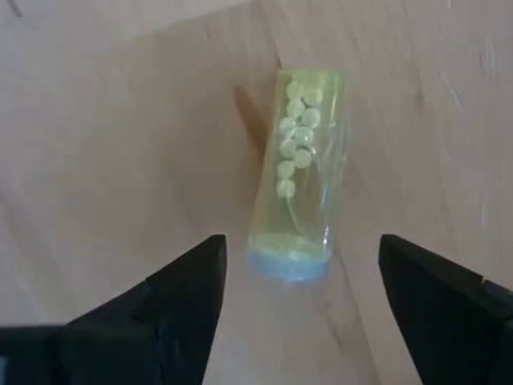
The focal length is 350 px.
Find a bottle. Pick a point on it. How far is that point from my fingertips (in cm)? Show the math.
Where the fingertips would meet: at (313, 249), depth ≈ 10.9 cm
Bottle: at (298, 172), depth ≈ 11.2 cm
Ahead = object depth − fingertip depth = 11.2 − 10.9 = 0.3 cm
Right of the fingertips ≈ -0.4 cm
Down from the fingertips ≈ -2.4 cm
Straight-line distance = √(ahead² + right² + down²) = √(0.3² + (-0.4)² + (-2.4)²) = 2.5 cm
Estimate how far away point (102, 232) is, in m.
0.12
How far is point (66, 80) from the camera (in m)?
0.11
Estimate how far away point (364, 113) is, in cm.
12.4
